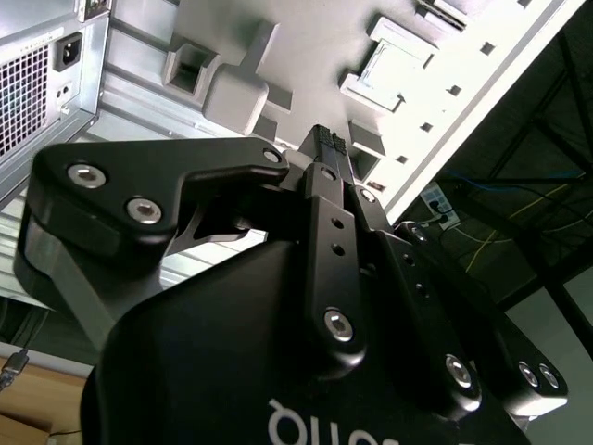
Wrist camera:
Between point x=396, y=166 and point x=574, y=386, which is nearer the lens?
point x=396, y=166

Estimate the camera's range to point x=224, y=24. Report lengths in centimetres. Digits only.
29.6

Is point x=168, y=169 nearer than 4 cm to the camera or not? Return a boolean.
false

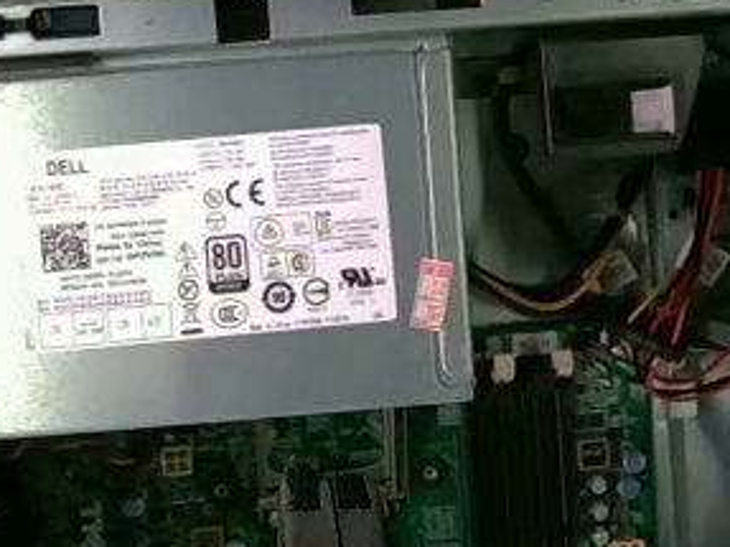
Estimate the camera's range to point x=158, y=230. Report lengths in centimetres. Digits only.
21.2

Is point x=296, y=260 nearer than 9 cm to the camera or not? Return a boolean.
false

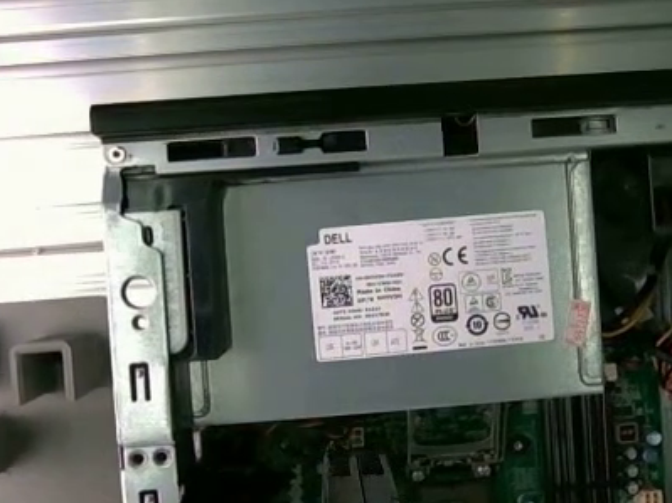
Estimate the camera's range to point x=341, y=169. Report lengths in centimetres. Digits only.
20.9

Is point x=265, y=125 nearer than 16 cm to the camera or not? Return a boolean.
false

